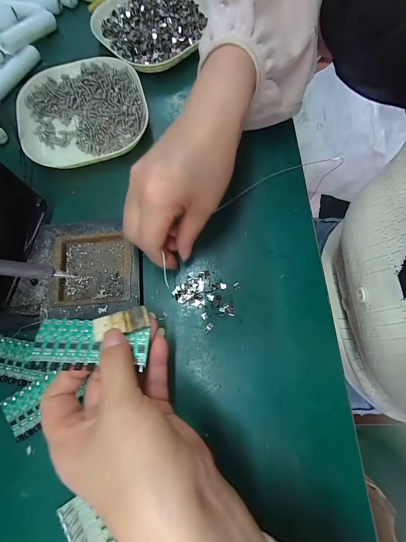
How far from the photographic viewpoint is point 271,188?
0.842 feet

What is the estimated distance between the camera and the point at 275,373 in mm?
208

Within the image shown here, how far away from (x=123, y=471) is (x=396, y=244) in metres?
0.25

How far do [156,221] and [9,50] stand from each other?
0.34 meters

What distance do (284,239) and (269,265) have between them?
34 mm

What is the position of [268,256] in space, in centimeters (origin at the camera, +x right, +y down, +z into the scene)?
(6.5, -1.5, 23.6)

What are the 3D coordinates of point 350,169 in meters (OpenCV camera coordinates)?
(0.338, -0.233, 0.546)

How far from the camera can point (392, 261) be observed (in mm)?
209

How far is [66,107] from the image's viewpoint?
0.28m

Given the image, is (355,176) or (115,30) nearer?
(115,30)

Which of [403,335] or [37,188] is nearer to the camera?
[403,335]

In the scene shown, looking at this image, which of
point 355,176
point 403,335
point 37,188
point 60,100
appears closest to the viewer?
point 403,335

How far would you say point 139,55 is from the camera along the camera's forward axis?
303 mm

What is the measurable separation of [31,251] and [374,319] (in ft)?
1.10

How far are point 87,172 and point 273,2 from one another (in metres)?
0.22

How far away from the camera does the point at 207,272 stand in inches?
9.23

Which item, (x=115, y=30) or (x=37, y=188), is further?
(x=115, y=30)

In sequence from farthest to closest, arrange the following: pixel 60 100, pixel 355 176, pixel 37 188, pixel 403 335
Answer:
pixel 355 176 → pixel 60 100 → pixel 37 188 → pixel 403 335

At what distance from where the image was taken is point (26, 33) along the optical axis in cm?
30.6

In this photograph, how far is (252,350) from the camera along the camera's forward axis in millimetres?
215

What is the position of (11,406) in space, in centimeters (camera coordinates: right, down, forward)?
(-16.3, 11.5, 20.2)

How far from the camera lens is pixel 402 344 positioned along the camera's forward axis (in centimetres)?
19.8

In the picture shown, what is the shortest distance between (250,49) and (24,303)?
11.32 inches
